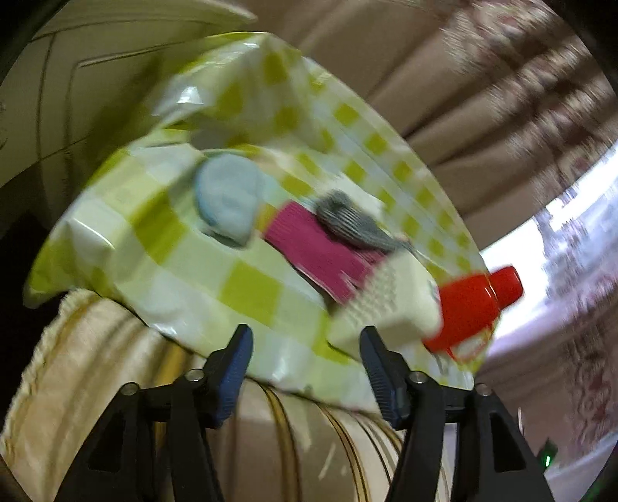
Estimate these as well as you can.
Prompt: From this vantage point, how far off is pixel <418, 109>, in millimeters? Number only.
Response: 484

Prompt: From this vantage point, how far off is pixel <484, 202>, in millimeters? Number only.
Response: 633

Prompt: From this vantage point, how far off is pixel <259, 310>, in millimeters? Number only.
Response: 219

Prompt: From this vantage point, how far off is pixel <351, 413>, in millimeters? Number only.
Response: 229

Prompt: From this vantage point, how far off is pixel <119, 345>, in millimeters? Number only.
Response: 122

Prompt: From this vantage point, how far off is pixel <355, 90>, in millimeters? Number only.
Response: 492

